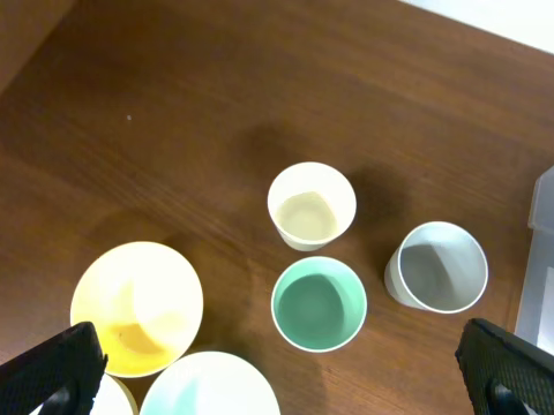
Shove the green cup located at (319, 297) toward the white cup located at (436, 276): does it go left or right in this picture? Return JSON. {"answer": "right"}
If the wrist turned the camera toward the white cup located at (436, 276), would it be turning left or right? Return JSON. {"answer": "right"}
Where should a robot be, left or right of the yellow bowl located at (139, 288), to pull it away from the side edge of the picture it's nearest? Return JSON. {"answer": "right"}
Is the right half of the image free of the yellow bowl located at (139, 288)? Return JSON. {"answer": "yes"}
